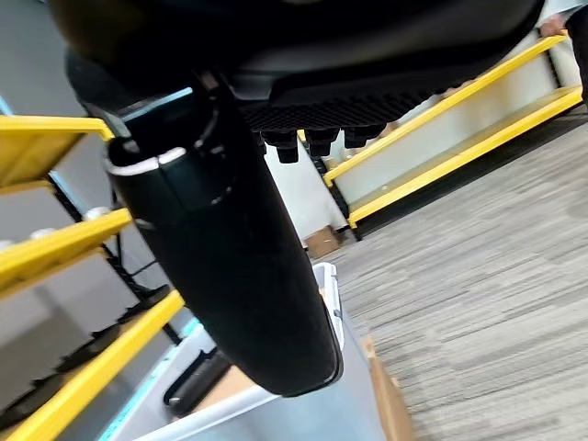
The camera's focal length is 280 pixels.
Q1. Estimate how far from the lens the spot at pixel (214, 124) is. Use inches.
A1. 2.1 inches

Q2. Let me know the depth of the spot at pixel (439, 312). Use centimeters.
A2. 100.9 centimeters

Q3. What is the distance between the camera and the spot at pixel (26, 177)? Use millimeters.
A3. 1137 millimeters

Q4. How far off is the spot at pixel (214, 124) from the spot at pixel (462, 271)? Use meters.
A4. 1.307 meters

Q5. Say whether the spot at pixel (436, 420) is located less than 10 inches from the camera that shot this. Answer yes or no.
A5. no

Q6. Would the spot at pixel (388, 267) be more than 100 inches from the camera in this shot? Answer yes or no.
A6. no

